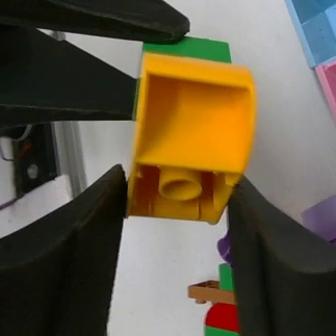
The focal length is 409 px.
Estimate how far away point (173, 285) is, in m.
0.387
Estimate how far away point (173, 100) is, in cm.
11.4
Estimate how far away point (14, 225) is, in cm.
56.2
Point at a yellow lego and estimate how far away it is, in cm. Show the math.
Location: (193, 135)
Endpoints: (136, 133), (250, 145)
Size in the image = √((250 - 136)² + (145 - 133)²) = 115 px
Real size ≈ 3.1 cm
Distance = focal length × real size / size in the image = 409 × 3.1 / 115 = 11.0 cm
